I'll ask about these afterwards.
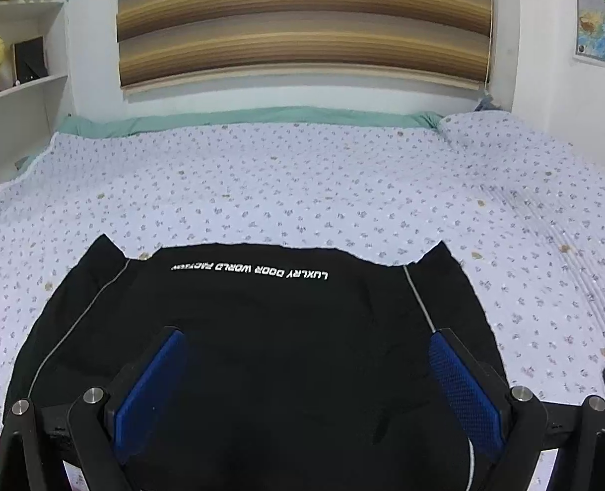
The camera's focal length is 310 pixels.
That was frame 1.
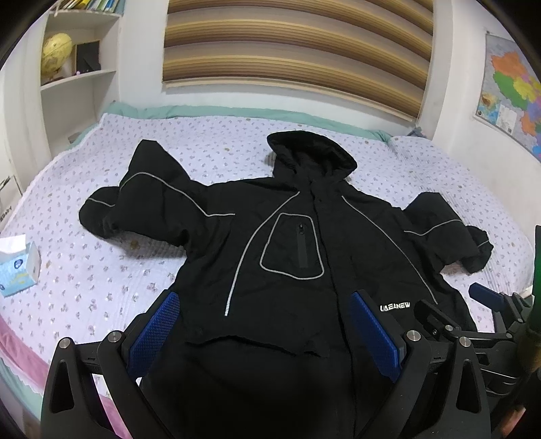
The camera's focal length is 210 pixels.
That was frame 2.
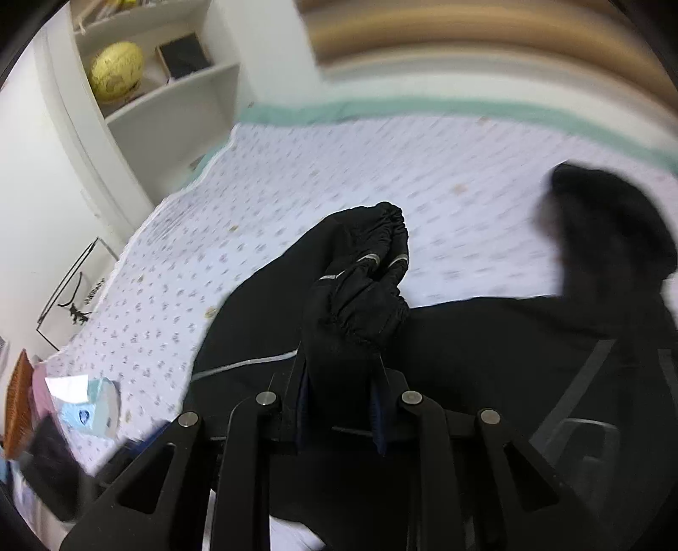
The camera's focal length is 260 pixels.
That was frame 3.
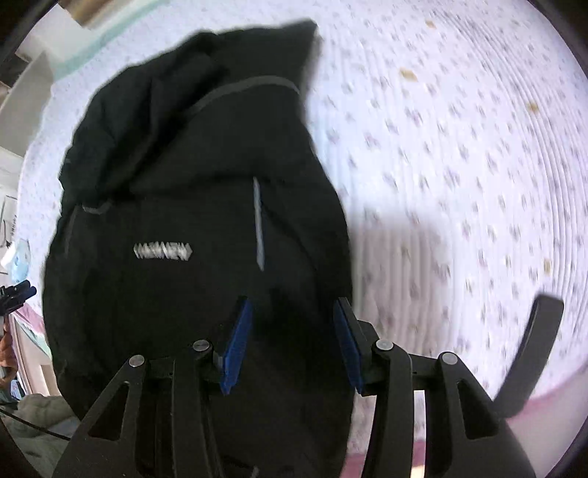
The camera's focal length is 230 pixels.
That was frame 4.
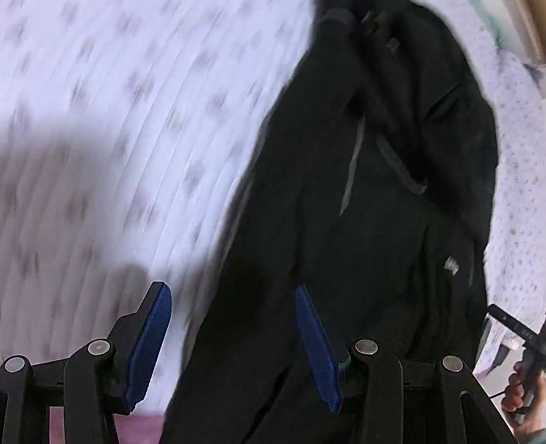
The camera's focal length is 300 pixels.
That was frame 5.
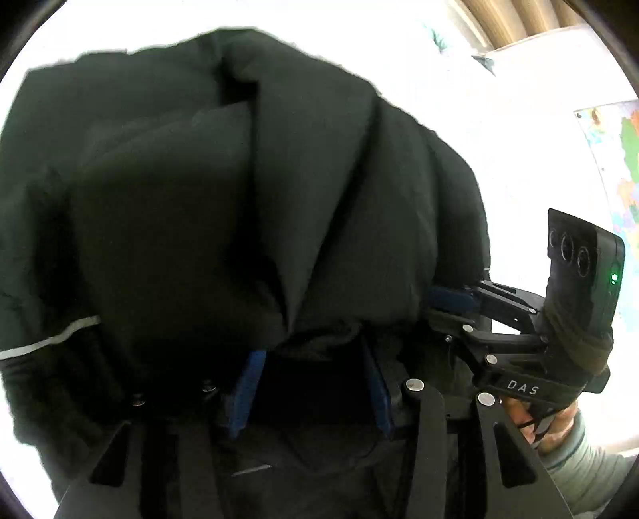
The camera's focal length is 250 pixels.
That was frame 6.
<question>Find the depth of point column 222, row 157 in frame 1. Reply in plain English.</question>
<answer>31.7 inches.</answer>
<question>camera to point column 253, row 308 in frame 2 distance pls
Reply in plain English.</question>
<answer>Approximately 10.3 inches.</answer>
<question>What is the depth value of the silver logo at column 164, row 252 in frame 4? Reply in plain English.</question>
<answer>Approximately 7.4 inches.</answer>
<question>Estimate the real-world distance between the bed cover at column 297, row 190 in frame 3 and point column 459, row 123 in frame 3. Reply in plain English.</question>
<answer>About 16.5 inches.</answer>
